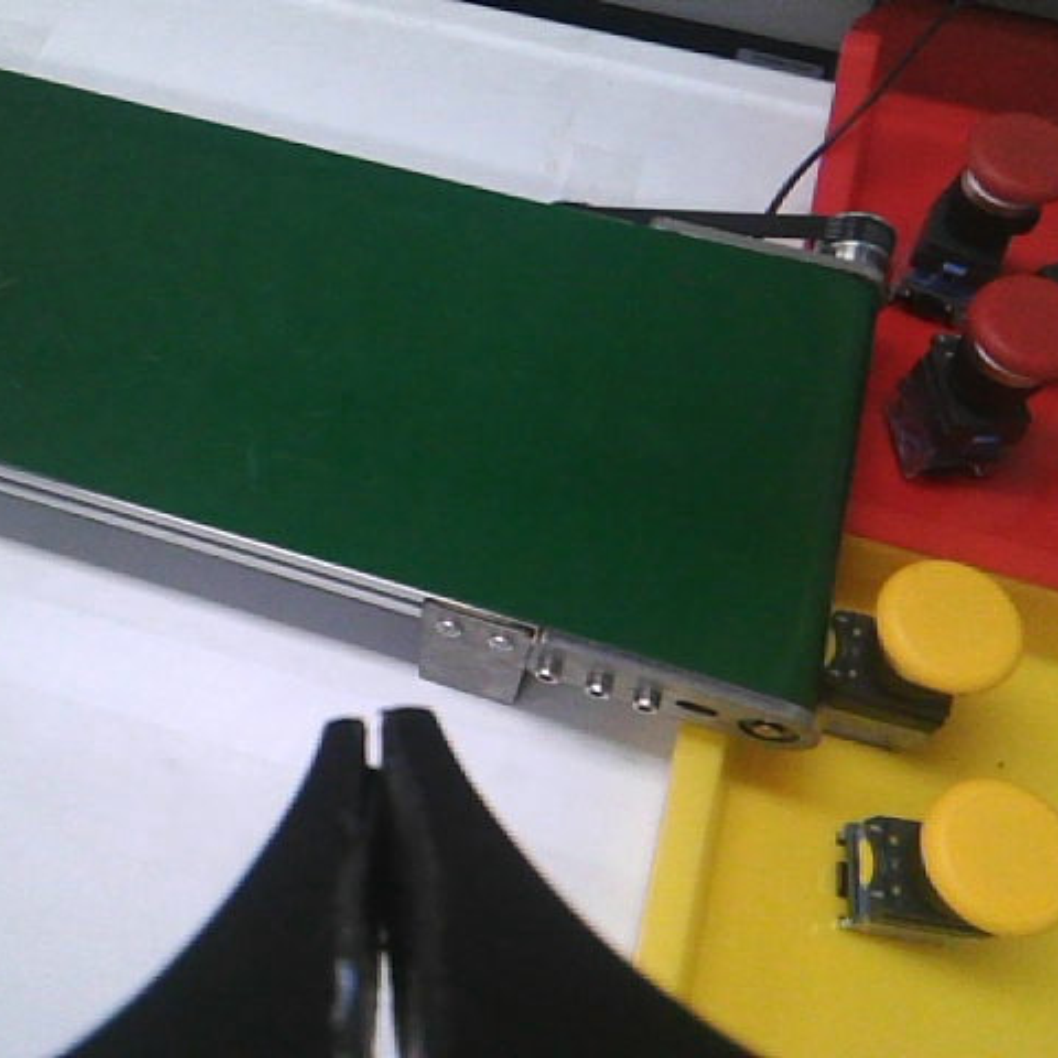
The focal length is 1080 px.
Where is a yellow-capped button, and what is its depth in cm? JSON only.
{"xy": [1001, 854], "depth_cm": 26.9}
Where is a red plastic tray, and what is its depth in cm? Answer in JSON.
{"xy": [1010, 523], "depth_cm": 39.0}
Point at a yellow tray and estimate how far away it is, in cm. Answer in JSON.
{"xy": [741, 937], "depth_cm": 33.3}
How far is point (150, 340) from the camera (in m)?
0.350
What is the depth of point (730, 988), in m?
0.327
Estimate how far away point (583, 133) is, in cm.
47.7
